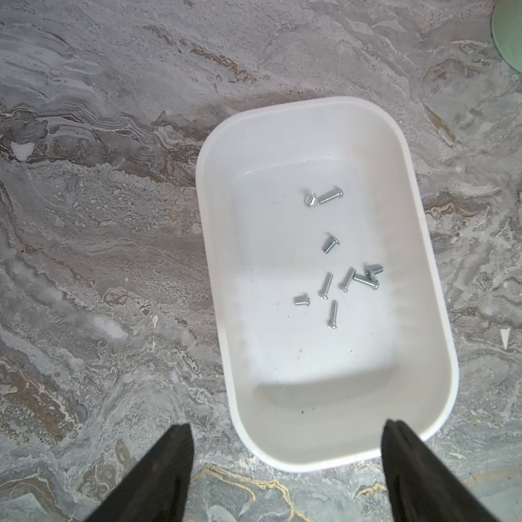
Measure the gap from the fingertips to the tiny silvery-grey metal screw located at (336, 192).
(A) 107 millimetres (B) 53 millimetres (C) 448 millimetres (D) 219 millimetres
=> D
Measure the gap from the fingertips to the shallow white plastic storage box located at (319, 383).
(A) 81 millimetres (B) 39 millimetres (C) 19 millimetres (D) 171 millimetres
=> D
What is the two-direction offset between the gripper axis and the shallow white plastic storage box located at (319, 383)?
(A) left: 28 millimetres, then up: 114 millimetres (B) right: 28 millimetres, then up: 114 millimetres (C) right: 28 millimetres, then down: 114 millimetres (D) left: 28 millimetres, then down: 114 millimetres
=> C
